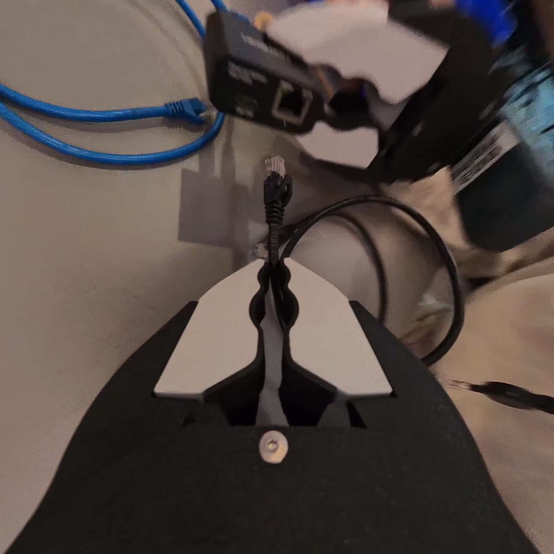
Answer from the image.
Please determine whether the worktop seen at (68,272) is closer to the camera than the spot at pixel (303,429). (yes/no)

no

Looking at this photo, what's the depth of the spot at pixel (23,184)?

approx. 13.5 centimeters

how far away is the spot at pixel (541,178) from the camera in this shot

approx. 11.9 centimeters

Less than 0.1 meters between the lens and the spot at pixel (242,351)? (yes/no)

yes

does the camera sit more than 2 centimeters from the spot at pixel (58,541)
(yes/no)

yes

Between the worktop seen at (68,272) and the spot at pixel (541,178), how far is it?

approx. 25.6 centimeters

